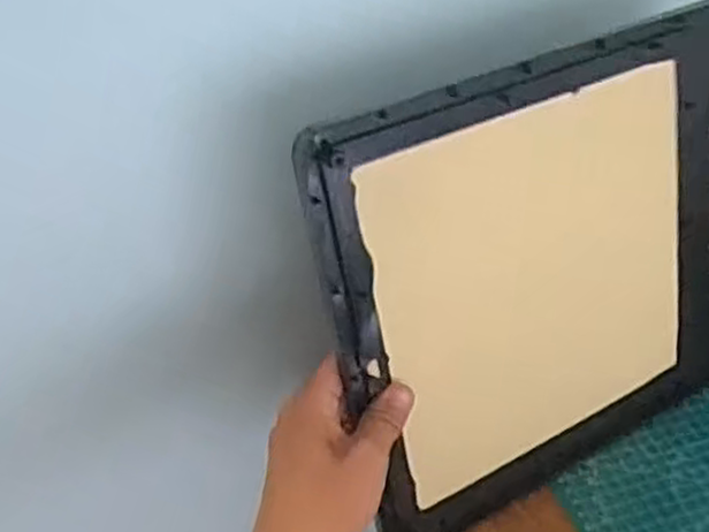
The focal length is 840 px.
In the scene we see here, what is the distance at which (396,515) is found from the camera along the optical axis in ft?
1.641

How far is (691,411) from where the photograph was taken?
58.8 centimetres

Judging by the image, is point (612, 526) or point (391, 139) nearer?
point (391, 139)

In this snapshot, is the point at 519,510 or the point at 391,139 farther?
the point at 519,510

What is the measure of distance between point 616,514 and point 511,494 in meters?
0.068

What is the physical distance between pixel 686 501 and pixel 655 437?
2.23 inches

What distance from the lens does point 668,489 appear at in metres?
0.537

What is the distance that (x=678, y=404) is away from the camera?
0.595 metres

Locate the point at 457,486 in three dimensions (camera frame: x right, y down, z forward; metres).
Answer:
(0.065, 0.139, 0.522)

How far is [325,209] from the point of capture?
41.3 centimetres

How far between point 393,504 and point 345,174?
208 mm

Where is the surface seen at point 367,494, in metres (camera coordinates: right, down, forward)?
(0.007, 0.115, 0.421)

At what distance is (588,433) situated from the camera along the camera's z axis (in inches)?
22.77

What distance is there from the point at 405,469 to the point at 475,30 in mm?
430

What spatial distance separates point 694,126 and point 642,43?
0.279 ft

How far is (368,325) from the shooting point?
44.5cm

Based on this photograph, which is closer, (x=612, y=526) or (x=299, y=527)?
(x=299, y=527)

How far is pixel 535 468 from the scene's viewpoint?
1.825ft

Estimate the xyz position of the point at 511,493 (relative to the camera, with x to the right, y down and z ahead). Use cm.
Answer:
(10.4, 15.0, 54.4)

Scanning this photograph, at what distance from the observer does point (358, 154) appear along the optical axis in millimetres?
411

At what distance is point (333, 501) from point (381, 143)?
17.6 centimetres
